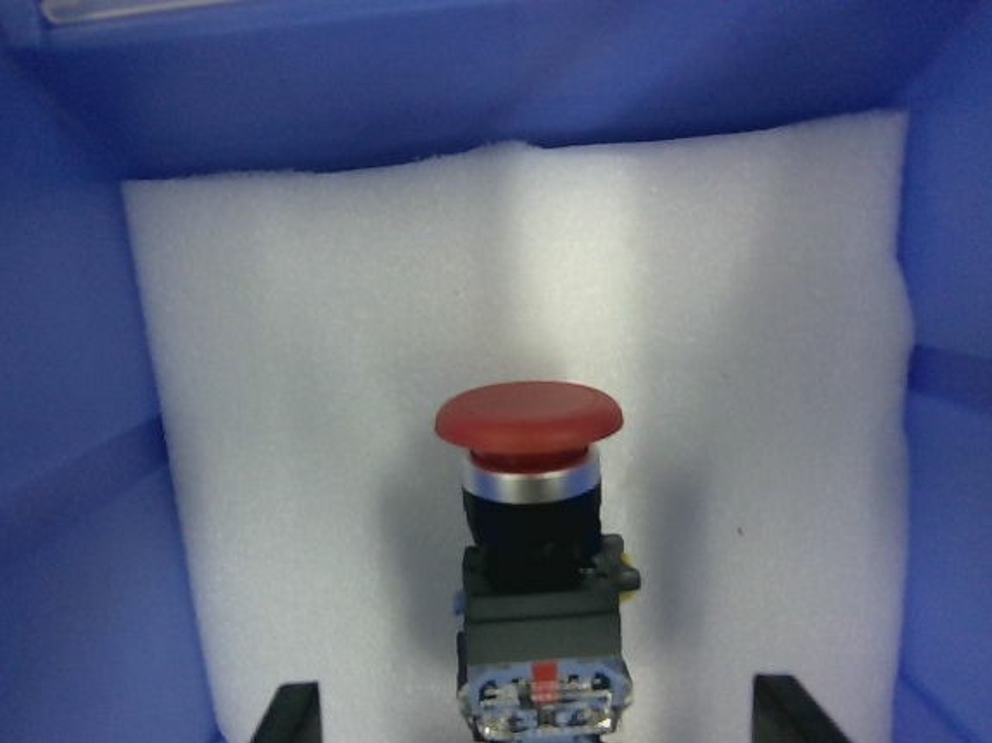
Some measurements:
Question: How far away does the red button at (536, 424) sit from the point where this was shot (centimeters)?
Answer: Around 16.7 centimeters.

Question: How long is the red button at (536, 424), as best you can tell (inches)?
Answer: It measures roughly 1.6 inches.

